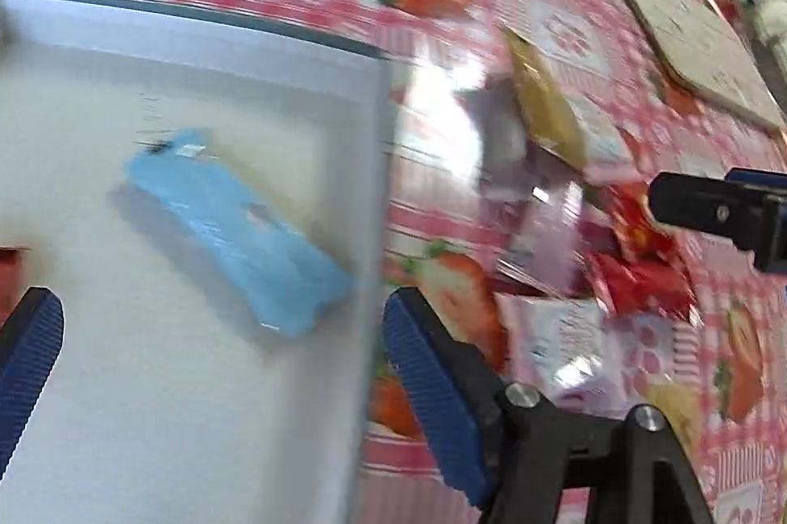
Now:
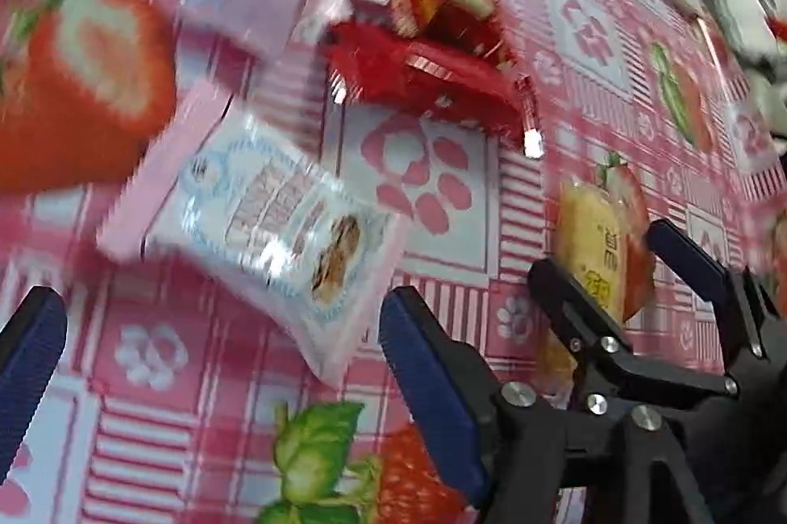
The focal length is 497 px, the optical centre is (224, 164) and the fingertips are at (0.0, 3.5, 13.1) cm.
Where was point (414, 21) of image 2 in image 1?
[633, 249]
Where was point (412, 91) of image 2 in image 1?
[635, 304]
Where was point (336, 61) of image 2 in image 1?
[595, 290]
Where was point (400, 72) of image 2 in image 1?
[630, 294]
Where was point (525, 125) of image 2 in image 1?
[689, 302]
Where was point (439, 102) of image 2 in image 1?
[647, 306]
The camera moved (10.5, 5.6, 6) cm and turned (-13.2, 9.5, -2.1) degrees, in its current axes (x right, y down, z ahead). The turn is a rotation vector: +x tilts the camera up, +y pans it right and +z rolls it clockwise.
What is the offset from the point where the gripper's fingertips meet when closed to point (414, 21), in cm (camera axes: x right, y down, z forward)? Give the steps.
In image 1: (633, 249)
Lens distortion: too large to triangulate
Estimated depth ≈ 16.2 cm
Right of the camera ≈ 6.8 cm
Down from the camera ≈ -5.1 cm
Offset = (right, down, depth) - fingertips = (6.8, -5.1, 16.2) - (0.0, 3.5, 13.1) = (6.8, -8.6, 3.1) cm
Is that point where the fingertips would close? no
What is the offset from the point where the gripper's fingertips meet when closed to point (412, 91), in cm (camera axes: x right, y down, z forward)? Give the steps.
In image 1: (635, 304)
Lens distortion: too large to triangulate
Estimated depth ≈ 15.7 cm
Right of the camera ≈ 6.3 cm
Down from the camera ≈ -2.5 cm
Offset = (right, down, depth) - fingertips = (6.3, -2.5, 15.7) - (0.0, 3.5, 13.1) = (6.3, -6.0, 2.6) cm
Is that point where the fingertips would close? no
